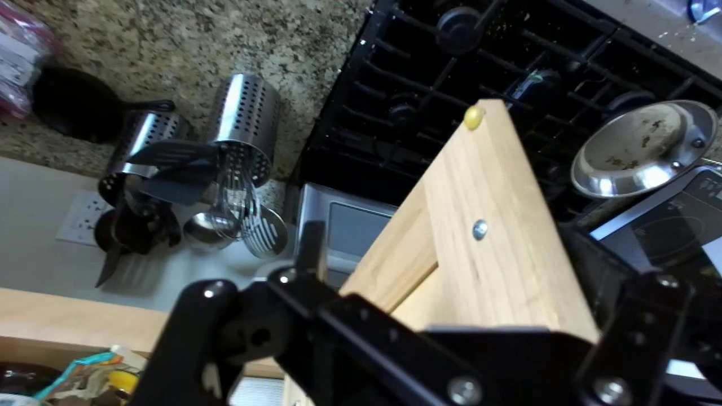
d(the surface at (632, 303), the surface at (160, 133)): 80 centimeters
distance camera to the surface at (136, 73): 74 centimeters
the surface at (632, 303) compared to the surface at (179, 82), nearer: The surface at (632, 303)
depth to the surface at (160, 133): 75 centimeters
